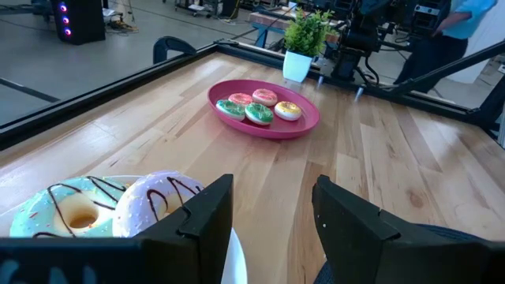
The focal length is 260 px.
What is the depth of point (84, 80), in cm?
242.9
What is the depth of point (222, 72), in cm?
61.9
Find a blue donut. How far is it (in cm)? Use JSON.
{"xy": [69, 211], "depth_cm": 16.0}
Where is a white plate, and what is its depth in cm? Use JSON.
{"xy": [235, 270], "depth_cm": 19.5}
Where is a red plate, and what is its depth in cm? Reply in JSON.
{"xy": [286, 132], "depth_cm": 38.7}
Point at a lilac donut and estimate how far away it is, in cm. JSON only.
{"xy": [160, 192], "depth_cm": 14.5}
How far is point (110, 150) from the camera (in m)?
0.309
